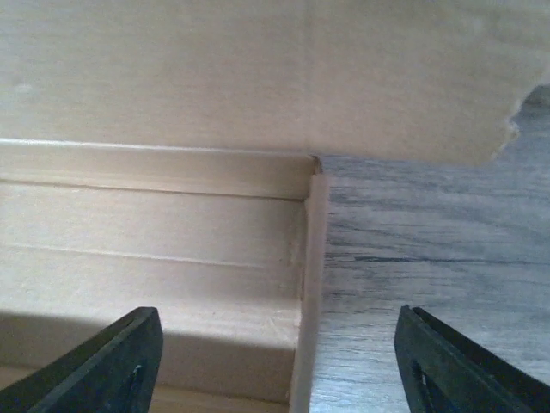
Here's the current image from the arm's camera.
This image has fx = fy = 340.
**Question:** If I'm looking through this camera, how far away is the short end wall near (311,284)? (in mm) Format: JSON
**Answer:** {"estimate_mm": 150}

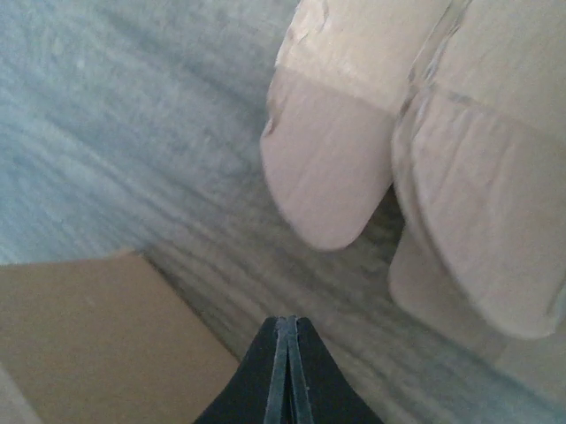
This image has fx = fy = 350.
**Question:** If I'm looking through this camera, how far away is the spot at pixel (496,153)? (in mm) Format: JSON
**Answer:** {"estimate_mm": 91}

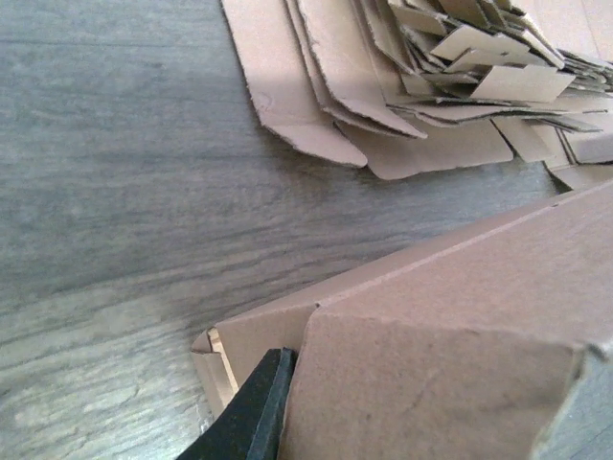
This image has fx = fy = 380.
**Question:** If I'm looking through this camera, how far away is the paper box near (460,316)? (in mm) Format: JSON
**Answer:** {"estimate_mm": 69}

